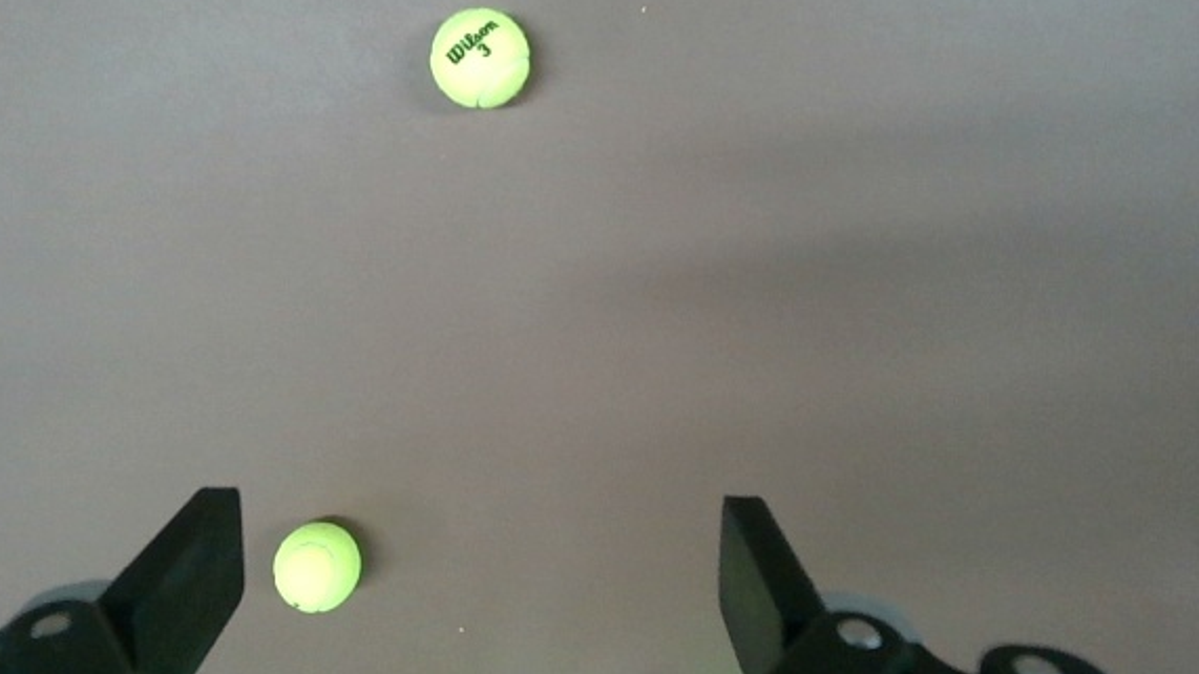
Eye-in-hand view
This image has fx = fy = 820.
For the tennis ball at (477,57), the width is 66 millimeters.
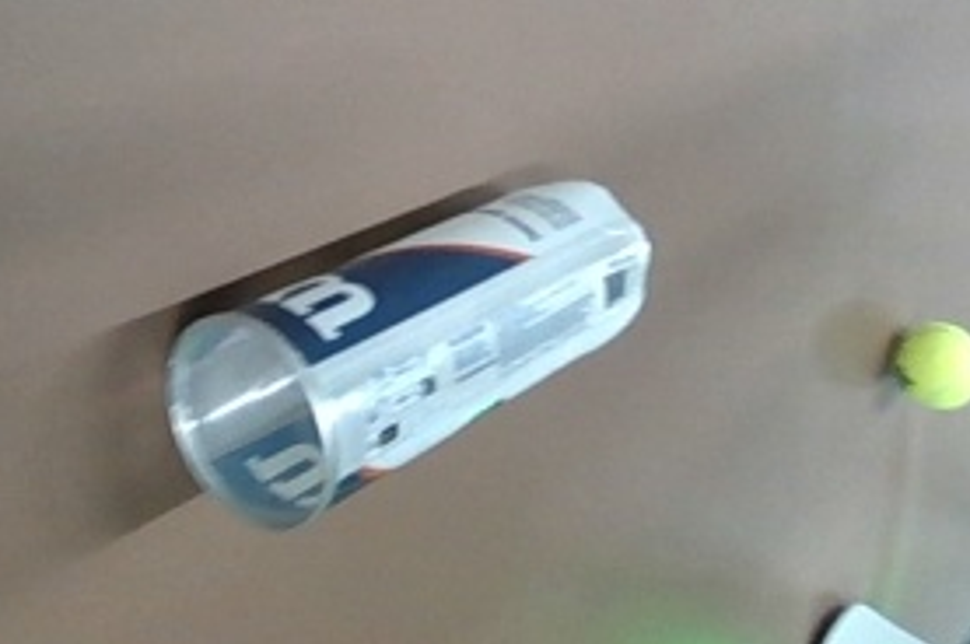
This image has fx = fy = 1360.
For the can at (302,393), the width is 70 millimeters.
